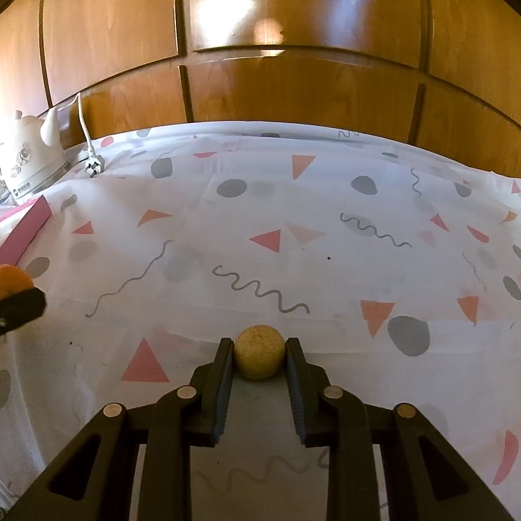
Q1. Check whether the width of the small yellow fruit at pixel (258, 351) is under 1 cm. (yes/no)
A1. no

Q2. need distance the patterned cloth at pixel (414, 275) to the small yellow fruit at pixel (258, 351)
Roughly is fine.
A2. 13 cm

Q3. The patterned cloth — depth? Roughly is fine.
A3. 16 cm

